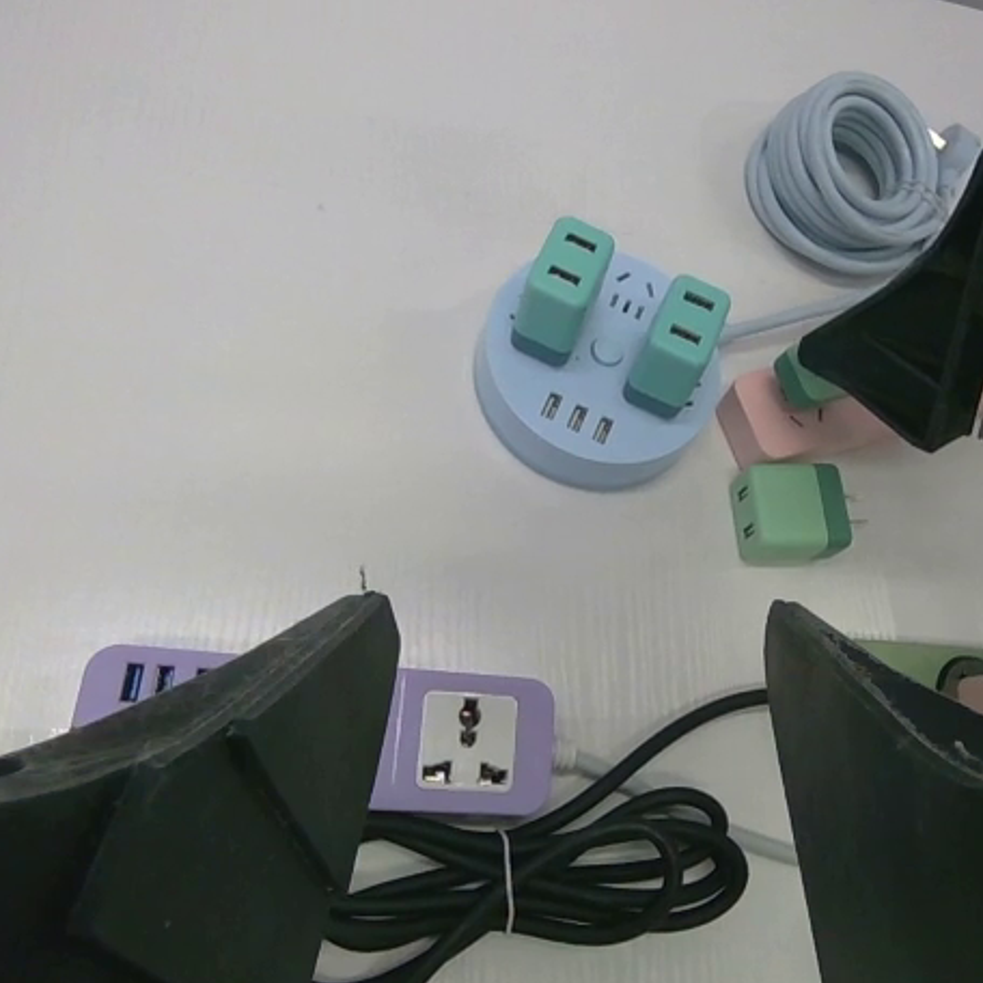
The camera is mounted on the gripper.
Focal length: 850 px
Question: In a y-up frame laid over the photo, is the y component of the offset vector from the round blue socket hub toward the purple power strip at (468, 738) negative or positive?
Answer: Negative.

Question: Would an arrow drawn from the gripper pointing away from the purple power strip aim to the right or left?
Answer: Right.

